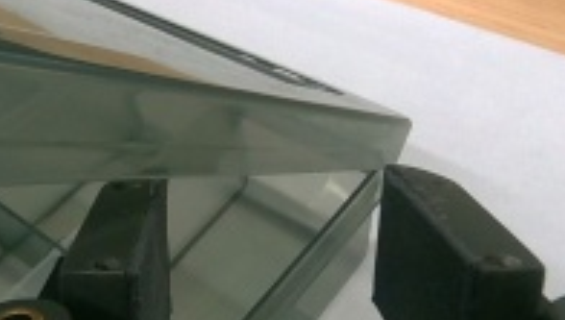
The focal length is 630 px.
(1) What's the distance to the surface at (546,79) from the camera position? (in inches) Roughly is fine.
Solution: 9 inches.
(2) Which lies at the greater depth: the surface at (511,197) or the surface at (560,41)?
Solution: The surface at (560,41).
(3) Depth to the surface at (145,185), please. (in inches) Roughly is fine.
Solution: 4 inches.
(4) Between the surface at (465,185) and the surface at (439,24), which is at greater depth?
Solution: The surface at (439,24).
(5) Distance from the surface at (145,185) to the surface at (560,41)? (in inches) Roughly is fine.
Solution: 9 inches.
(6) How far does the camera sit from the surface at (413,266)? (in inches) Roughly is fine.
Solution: 4 inches.
